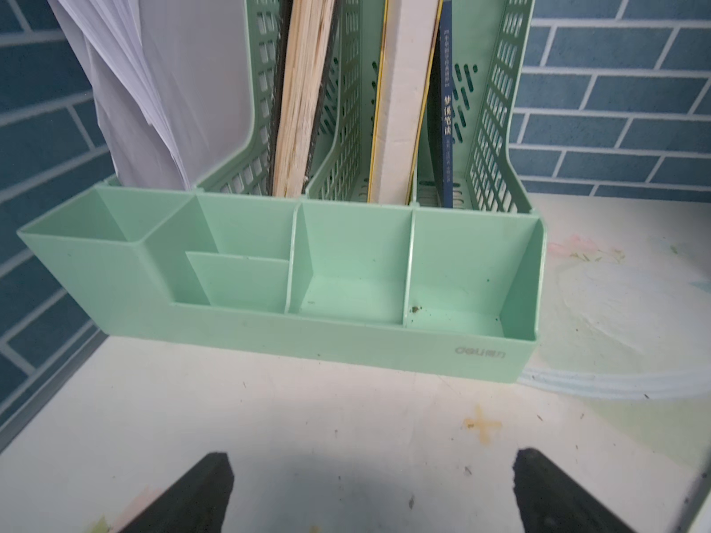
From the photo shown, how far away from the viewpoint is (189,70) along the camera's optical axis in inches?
9.13

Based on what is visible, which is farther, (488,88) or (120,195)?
(488,88)

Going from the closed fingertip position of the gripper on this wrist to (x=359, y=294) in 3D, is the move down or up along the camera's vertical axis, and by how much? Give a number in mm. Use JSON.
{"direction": "up", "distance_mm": 34}

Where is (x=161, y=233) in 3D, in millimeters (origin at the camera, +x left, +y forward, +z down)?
(125, 202, -19)

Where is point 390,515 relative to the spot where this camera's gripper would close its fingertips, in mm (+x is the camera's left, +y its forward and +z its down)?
(-14, 55, 65)

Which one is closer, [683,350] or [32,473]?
[32,473]

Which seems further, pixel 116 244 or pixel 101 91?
pixel 101 91

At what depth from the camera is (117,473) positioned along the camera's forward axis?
0.17 meters

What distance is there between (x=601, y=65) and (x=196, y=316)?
1.571 ft

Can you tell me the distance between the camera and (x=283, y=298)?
0.737 feet

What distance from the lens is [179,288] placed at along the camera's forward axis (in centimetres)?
21.7

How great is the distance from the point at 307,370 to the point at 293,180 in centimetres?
13.9

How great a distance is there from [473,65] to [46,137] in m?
0.43

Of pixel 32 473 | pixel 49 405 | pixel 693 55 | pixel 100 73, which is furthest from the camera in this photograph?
pixel 693 55

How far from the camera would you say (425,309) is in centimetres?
24.5

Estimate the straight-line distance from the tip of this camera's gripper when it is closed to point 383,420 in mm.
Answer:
99

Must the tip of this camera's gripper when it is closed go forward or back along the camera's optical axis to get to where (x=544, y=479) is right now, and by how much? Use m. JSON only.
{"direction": "back", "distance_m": 0.021}

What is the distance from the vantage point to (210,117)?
256 mm

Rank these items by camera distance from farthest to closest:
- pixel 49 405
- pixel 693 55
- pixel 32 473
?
pixel 693 55 > pixel 49 405 > pixel 32 473

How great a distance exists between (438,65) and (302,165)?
4.89 inches

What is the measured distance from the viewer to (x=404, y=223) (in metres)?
0.21

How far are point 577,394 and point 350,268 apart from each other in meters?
0.18

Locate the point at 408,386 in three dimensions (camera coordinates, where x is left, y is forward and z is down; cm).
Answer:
(-3.7, 20.0, 7.8)

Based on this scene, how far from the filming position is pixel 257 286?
0.735 feet

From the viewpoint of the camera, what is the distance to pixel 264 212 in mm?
225

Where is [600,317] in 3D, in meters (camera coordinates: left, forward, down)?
(-0.207, 0.238, 0.041)

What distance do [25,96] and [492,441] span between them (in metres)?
0.43
